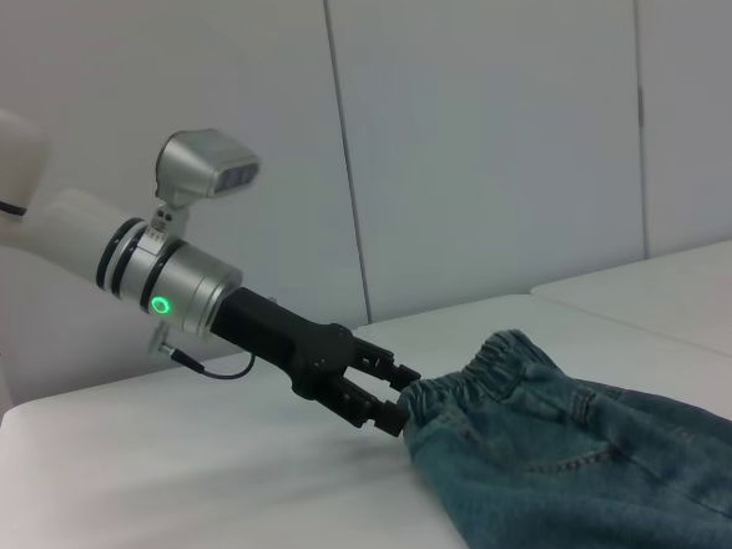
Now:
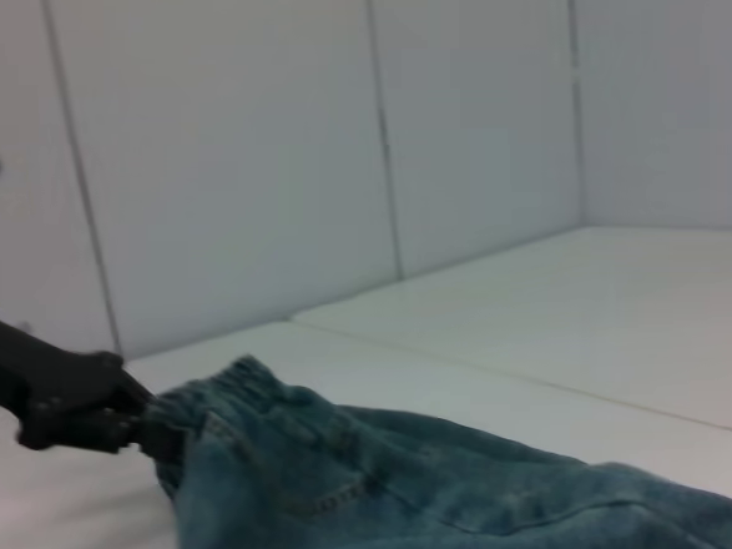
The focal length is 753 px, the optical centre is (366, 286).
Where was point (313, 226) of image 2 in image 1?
[557, 200]
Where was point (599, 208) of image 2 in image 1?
out of view
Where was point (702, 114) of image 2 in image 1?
out of view
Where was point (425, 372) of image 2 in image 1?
[677, 358]
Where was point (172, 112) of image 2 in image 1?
[430, 89]
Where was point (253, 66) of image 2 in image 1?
[509, 41]
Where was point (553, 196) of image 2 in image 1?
out of view
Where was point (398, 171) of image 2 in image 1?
[652, 144]
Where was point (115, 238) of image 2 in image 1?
[371, 208]
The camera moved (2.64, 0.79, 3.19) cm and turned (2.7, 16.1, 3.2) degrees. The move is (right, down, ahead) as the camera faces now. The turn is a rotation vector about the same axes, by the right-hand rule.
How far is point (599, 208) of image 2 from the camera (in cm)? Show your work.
Same point in image 1: out of view, so can't triangulate
Depth ≈ 112.9 cm
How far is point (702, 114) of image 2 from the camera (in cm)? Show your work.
Same point in image 1: out of view, so can't triangulate
Depth ≈ 97.6 cm
